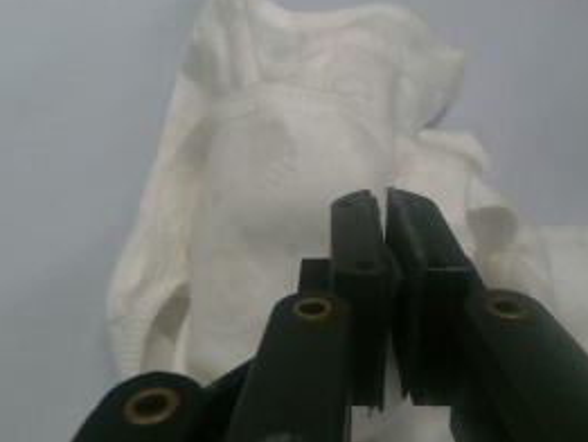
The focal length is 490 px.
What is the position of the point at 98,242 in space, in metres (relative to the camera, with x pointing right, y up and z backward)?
(-0.066, -0.007, -0.170)

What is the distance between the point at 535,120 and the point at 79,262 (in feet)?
0.711

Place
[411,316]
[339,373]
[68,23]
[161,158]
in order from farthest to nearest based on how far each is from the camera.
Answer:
[68,23] > [161,158] > [411,316] > [339,373]

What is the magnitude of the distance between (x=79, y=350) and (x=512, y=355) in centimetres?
13.3

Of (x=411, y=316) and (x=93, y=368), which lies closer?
(x=411, y=316)

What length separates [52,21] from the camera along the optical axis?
20.6cm

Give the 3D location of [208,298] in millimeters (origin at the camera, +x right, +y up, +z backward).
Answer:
(-23, -22, -138)

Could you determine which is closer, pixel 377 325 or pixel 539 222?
pixel 377 325

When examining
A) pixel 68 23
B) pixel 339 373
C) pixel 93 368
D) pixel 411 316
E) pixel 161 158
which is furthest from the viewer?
pixel 68 23

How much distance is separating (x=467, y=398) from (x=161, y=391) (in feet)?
0.151

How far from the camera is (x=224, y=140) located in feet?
0.522

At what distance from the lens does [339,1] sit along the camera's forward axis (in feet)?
0.811

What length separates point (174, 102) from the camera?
0.200 m

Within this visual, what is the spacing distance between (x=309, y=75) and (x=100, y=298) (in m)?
0.122

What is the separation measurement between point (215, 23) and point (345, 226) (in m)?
0.153

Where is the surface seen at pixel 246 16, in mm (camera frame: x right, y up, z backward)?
(-20, 89, -217)

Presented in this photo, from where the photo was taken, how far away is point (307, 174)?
142mm

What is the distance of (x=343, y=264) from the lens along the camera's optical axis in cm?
8.2

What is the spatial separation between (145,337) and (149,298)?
0.042ft

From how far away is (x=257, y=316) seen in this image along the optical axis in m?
0.133

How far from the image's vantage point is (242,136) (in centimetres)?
15.5

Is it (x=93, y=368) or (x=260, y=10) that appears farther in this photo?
(x=260, y=10)

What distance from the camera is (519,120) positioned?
23.8cm
